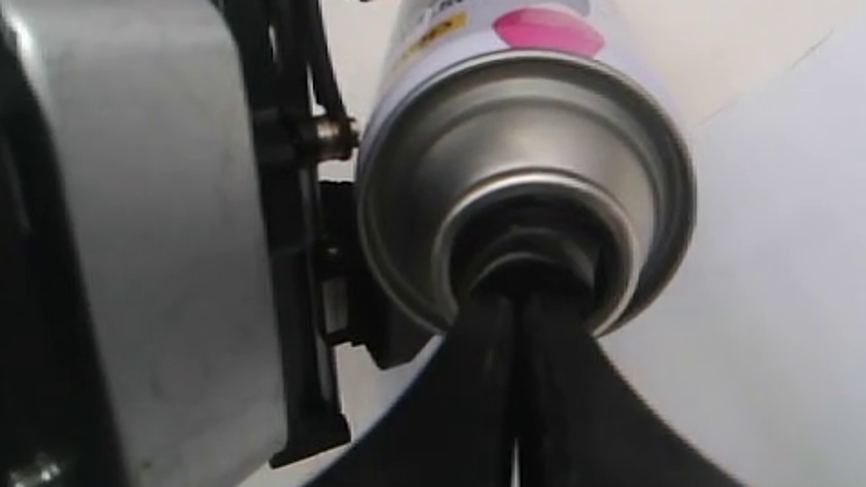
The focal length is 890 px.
In the tool frame, the up-or-down offset from the tool line to the spray can seen at (543,128) is 3.0 centimeters up.
Measured sideways from the fingers, the position of the spray can seen at (543,128) is 0.4 centimeters right.
The forward distance from the fingertips along the approach axis to the spray can seen at (543,128) is 2.6 centimeters.
